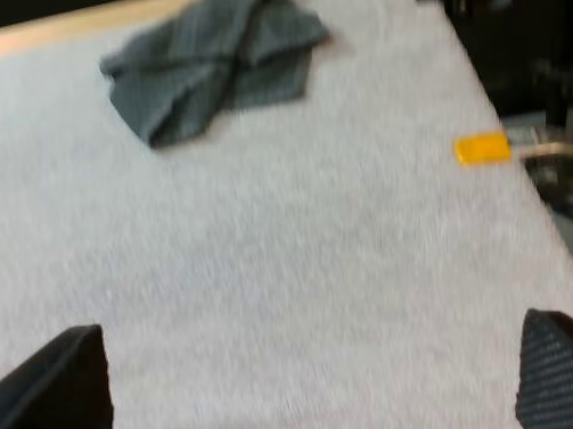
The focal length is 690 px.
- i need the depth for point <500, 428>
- About 35 cm.
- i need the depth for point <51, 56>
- About 68 cm.
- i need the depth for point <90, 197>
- About 52 cm.
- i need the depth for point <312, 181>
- About 49 cm.
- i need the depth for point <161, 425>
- About 38 cm.
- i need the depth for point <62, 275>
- About 47 cm.
